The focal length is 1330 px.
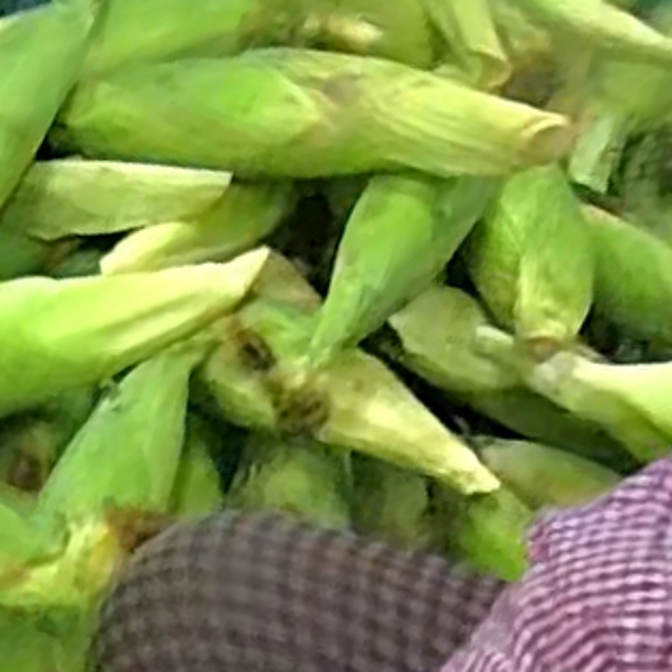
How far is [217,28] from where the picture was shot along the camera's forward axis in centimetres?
87.4

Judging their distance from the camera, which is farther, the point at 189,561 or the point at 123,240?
the point at 123,240

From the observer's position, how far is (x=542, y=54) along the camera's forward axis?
85.2 cm

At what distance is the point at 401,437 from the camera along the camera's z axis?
760 millimetres

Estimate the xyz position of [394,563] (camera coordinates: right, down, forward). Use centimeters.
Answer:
(2.4, 9.5, 56.8)

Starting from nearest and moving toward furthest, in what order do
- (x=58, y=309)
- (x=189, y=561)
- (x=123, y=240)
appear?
(x=189, y=561)
(x=58, y=309)
(x=123, y=240)

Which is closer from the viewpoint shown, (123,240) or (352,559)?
(352,559)

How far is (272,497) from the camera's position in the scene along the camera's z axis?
0.746m

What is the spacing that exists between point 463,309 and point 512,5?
21.0 centimetres

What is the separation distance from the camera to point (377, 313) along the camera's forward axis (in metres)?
0.721

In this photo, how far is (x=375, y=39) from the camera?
821 mm

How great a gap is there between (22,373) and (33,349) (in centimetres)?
1.4

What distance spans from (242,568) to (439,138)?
0.950ft

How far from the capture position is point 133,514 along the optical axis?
0.611 metres

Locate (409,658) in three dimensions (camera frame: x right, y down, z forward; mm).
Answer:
(29, 127, 535)

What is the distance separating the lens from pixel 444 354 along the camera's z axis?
86.2cm

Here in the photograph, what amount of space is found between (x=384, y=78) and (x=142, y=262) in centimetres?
18.7

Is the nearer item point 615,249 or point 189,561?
point 189,561

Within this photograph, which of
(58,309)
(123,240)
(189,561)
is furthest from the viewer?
(123,240)

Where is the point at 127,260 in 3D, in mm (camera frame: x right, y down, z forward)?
(-128, -47, 807)

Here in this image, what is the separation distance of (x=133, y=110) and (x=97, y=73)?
0.222 ft

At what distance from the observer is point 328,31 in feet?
2.645

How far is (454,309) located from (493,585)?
1.053ft
